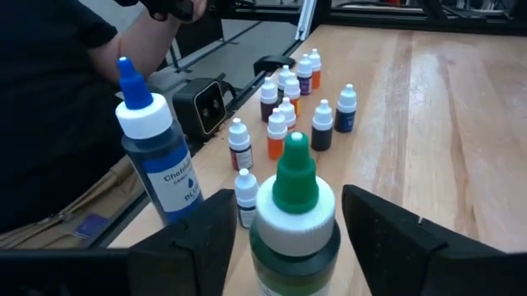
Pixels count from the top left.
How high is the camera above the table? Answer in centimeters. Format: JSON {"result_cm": 16.5}
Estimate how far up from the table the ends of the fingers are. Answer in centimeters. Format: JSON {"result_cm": 8.0}
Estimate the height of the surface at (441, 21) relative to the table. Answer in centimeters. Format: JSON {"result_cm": 1.8}
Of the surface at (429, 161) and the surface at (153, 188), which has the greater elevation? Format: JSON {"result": "surface at (153, 188)"}
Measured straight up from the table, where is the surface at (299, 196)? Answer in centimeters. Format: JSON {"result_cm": 10.2}
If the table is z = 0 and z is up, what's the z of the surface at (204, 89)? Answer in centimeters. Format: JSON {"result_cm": 5.1}
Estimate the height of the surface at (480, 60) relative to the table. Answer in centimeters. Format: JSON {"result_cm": 0.0}
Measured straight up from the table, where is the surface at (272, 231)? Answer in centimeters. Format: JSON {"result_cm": 9.1}
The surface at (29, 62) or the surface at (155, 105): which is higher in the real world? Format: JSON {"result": "surface at (155, 105)"}
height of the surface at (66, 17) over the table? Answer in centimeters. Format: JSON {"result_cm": 5.7}
